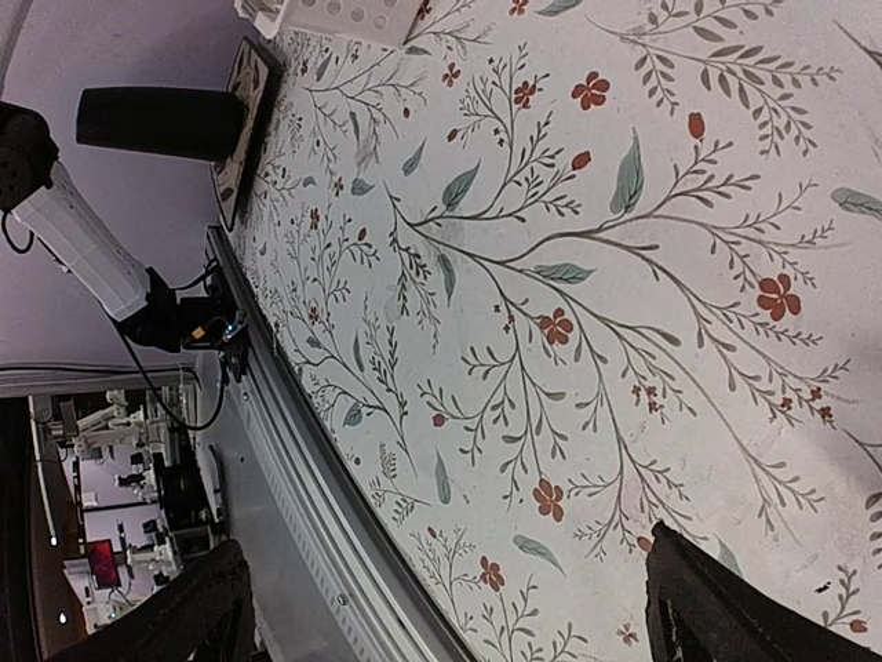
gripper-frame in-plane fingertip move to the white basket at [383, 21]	3.5 centimeters to the left / 15.1 centimeters up
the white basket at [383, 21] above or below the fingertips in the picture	above
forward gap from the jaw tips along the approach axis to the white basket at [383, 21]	22.9 centimeters
